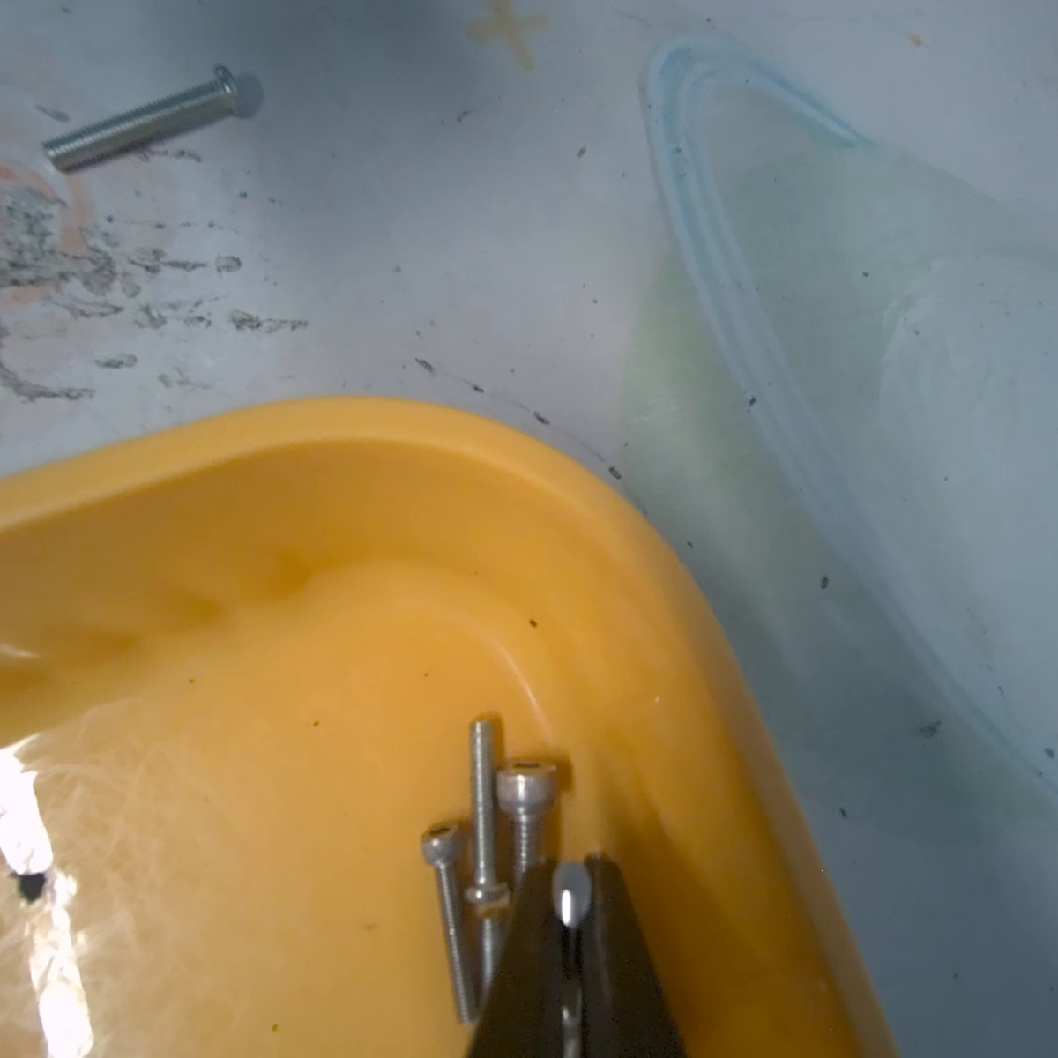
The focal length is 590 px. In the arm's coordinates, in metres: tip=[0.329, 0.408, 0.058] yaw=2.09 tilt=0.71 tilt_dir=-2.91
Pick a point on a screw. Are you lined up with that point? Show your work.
Screw: at (571, 893)
Going straight down, the gripper lands at: (523, 838)
Offset right in the image ≈ 0.000 m
Offset up in the image ≈ 0.002 m
Image right, in the arm's axes = (cos(yaw), sin(yaw)) = (cos(2.09), sin(2.09)) = (-0.496, 0.868)
Image up, in the arm's axes = (-sin(yaw), cos(yaw)) = (-0.868, -0.496)
Move = offset right × image right + offset up × image up = 0.000 × (-0.496, 0.868) + 0.002 × (-0.868, -0.496) = (-0.002, -0.001) m
Target = tip + move = (0.329, 0.408) + (-0.002, -0.001) = (0.327, 0.407) m
Length of the move = √((-0.002)² + (-0.001)²) = 0.002 m
Lined up (within 0.02 m)? 0.002 < 0.02, so yes
